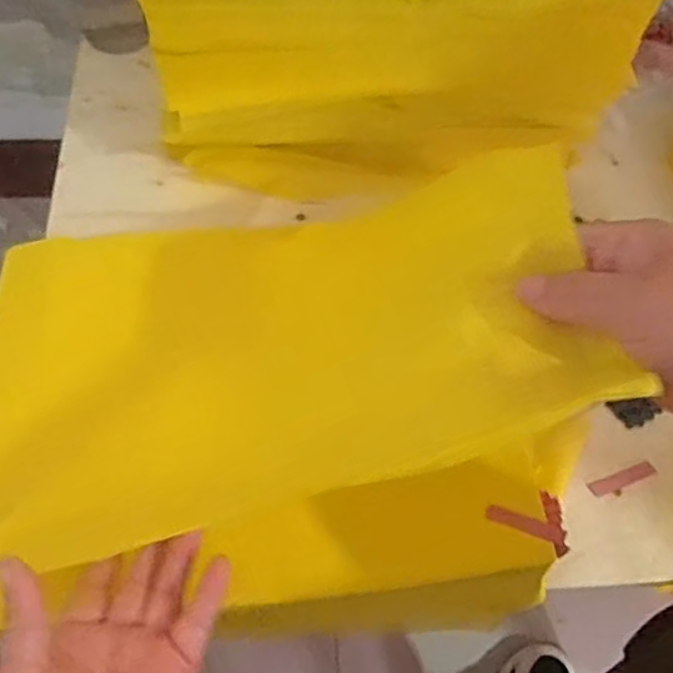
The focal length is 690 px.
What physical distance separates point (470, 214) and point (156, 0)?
9.84 inches

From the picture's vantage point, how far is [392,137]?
23.12 inches

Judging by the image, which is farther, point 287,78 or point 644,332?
point 287,78

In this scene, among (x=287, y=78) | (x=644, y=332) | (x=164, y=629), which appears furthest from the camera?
(x=287, y=78)

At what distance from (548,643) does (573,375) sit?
64.8cm

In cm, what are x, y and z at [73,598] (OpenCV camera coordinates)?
(-13.7, 13.5, 36.4)

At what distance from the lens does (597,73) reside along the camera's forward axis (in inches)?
20.93

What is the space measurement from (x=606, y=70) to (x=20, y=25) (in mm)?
729

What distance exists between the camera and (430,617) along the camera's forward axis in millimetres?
433

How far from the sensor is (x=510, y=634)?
0.846 m

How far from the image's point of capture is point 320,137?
22.77 inches

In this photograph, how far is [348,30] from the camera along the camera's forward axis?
482mm

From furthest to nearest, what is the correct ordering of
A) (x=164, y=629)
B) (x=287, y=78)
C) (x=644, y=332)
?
(x=287, y=78), (x=164, y=629), (x=644, y=332)

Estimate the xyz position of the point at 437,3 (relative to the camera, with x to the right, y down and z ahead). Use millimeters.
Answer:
(69, -229, 463)

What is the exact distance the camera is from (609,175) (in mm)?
652

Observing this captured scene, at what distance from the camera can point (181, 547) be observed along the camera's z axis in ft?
1.229

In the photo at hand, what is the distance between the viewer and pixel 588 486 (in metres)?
0.501

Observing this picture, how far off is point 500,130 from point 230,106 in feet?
0.751

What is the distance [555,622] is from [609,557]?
17.32 inches

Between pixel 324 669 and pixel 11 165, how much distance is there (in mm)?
860

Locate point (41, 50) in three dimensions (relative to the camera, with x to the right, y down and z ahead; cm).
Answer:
(-39.4, -38.3, 89.2)

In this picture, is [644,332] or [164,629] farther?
[164,629]
